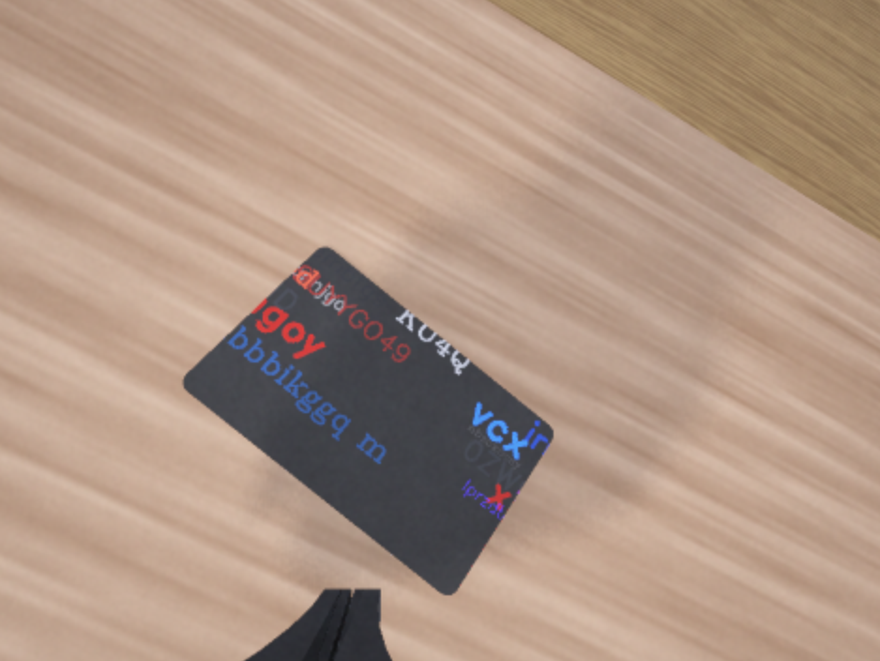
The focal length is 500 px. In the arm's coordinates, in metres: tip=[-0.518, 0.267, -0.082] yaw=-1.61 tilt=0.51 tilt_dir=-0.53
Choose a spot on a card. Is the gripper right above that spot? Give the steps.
Card: pixel (376, 415)
Going straight down, the gripper lands at: (350, 591)
Gap right in the image ≈ 0.004 m
Gap up in the image ≈ 0.042 m
Image right, in the arm's axes = (cos(yaw), sin(yaw)) = (cos(-1.61), sin(-1.61)) = (-0.039, -0.999)
Image up, in the arm's axes = (-sin(yaw), cos(yaw)) = (0.999, -0.039)
Move = gap right × image right + gap up × image up = 0.004 × (-0.039, -0.999) + 0.042 × (0.999, -0.039) = (0.042, -0.006) m
New position = tip + move = (-0.518, 0.267) + (0.042, -0.006) = (-0.476, 0.261) m
Distance to move = √(0.042² + (-0.006)²) = 0.042 m
Lined up (within 0.02 m)? 0.042 ≥ 0.02, so no
